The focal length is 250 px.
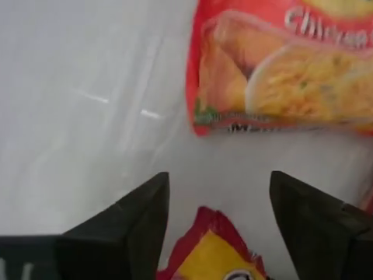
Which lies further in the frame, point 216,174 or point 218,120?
point 216,174

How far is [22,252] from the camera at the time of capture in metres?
0.04

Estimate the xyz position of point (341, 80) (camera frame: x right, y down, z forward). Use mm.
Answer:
(72, -28, 113)

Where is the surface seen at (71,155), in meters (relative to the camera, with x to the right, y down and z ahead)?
(-0.065, 0.009, 0.146)

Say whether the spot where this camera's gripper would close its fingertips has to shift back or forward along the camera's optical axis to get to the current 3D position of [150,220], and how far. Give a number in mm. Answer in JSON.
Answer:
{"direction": "back", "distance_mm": 31}

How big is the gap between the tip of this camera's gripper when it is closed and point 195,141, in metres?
0.04

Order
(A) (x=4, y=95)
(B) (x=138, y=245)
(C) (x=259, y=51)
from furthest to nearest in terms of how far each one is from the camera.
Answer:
1. (A) (x=4, y=95)
2. (C) (x=259, y=51)
3. (B) (x=138, y=245)

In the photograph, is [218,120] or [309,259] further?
[218,120]

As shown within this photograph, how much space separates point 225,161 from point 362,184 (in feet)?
0.29

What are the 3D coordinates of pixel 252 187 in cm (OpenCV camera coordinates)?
(4.0, 2.8, 15.0)

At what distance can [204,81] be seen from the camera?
124mm

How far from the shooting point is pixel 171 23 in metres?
0.15

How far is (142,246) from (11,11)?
0.496 ft

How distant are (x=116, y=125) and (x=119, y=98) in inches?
0.60

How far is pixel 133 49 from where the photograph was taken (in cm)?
14.7

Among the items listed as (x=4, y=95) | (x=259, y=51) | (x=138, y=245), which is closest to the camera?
(x=138, y=245)

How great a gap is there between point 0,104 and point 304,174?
181 mm

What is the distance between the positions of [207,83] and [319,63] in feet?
0.17

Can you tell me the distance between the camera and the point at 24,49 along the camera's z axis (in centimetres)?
14.5

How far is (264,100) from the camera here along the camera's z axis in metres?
0.12

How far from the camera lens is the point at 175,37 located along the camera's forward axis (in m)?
0.15

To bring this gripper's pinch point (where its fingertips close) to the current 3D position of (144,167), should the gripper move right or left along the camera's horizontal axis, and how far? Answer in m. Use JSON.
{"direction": "left", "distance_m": 0.040}

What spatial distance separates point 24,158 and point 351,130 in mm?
177

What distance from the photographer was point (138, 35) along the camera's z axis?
0.482 ft

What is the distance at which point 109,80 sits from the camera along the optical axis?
14.7 cm

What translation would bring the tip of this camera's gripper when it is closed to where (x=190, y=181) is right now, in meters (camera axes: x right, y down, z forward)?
(-0.013, 0.004, 0.040)

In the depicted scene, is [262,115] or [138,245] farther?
[262,115]
